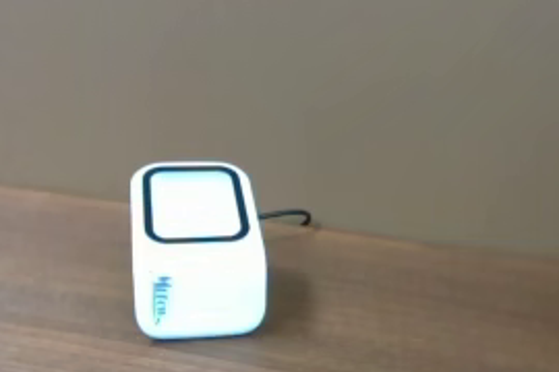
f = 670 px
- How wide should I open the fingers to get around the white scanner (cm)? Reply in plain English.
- Around 8.7 cm, I'd say.
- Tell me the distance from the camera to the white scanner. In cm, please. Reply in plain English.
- I'd say 44.8 cm.
